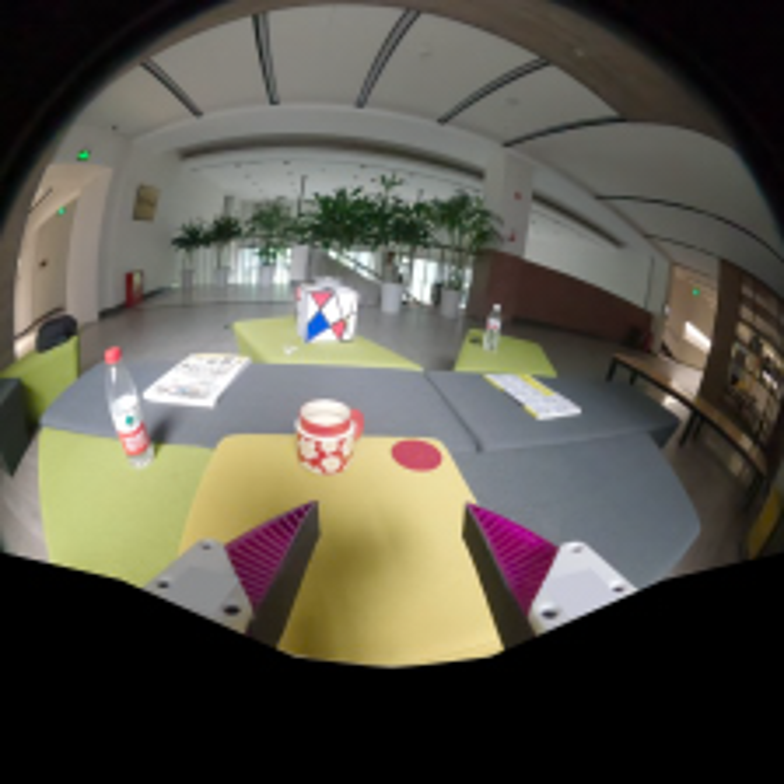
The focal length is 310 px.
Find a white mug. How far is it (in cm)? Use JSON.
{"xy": [327, 435], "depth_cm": 42.9}
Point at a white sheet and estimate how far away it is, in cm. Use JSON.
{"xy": [537, 397], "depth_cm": 95.2}
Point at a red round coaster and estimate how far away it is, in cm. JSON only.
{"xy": [418, 456], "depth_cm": 53.2}
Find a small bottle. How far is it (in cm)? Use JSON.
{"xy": [495, 323], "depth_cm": 142.4}
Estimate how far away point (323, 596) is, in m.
0.271
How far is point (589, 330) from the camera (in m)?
5.498
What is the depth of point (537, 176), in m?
4.296
